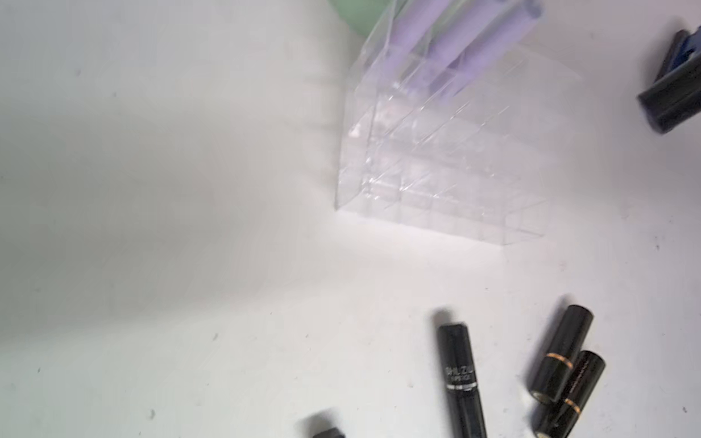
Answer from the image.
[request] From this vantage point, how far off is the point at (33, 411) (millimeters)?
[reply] Around 168 millimeters
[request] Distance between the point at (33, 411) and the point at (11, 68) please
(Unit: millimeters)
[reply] Around 156 millimeters
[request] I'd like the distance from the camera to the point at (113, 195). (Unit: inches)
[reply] Around 7.9 inches
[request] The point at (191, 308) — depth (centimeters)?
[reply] Around 20.3 centimeters
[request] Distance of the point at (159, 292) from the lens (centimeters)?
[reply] Around 19.9 centimeters
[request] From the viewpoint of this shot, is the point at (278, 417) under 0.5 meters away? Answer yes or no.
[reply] Yes
